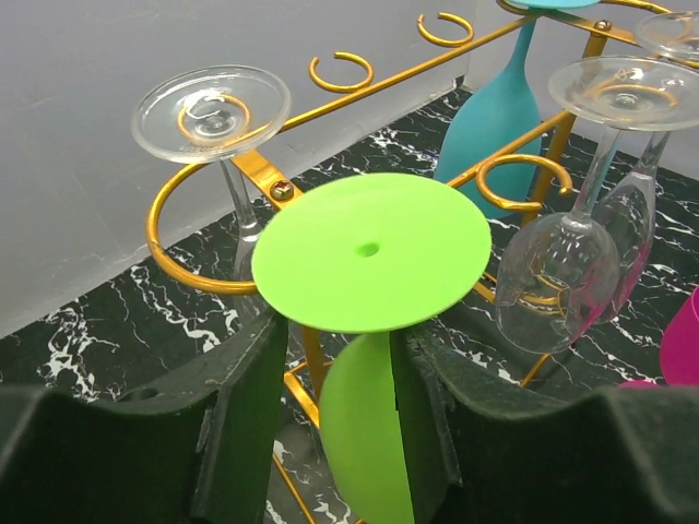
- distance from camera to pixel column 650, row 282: 0.527 meters
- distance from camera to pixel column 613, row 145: 0.203 meters
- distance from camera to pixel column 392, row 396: 0.165 meters
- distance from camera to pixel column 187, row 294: 0.572 meters
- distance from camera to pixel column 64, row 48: 0.460 meters
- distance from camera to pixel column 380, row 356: 0.166 meters
